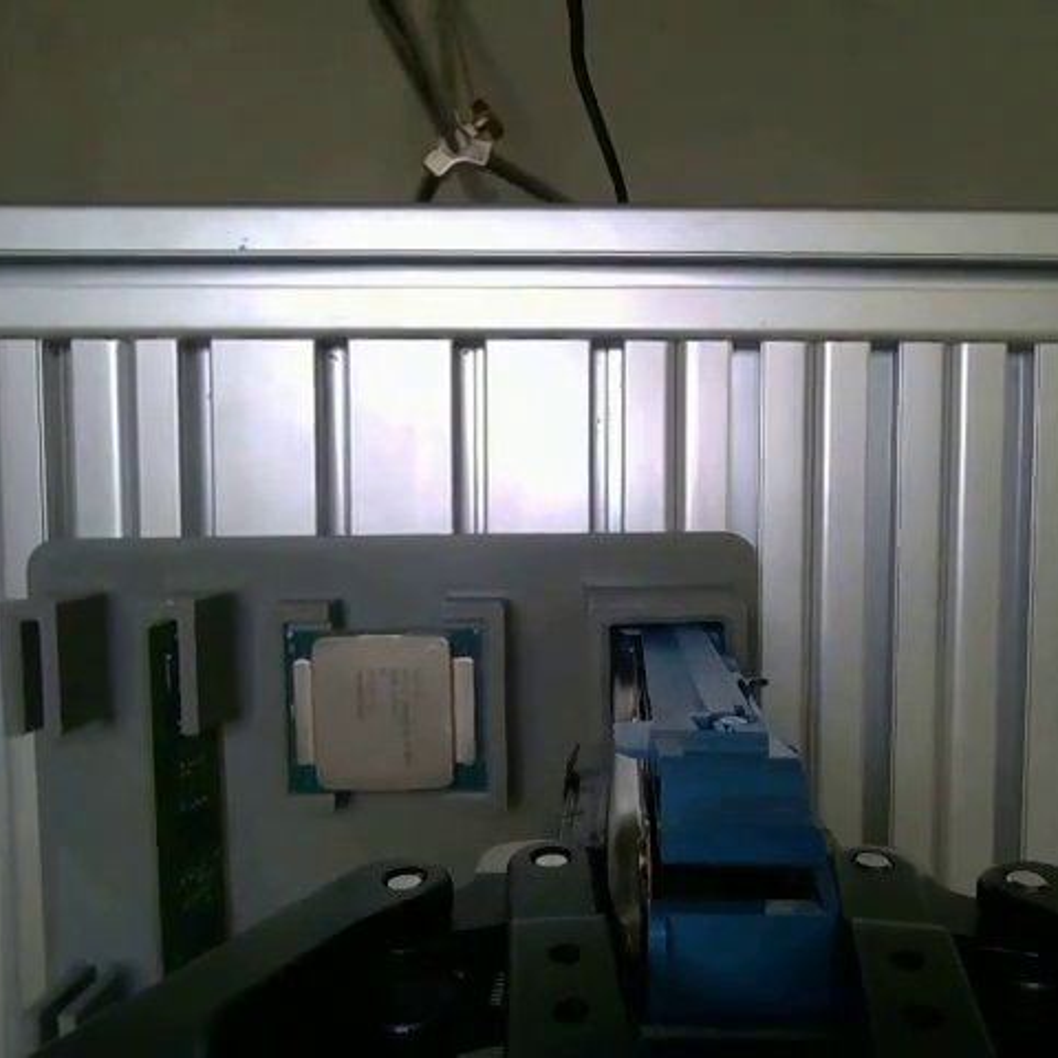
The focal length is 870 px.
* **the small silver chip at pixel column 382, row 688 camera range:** 9 inches.
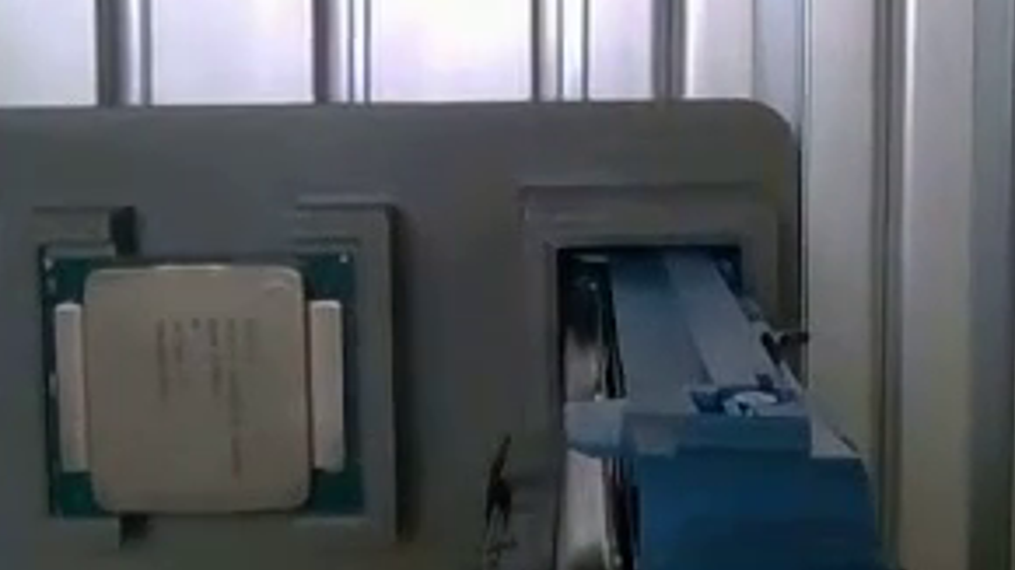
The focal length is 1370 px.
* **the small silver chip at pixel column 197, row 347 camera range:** 9 inches.
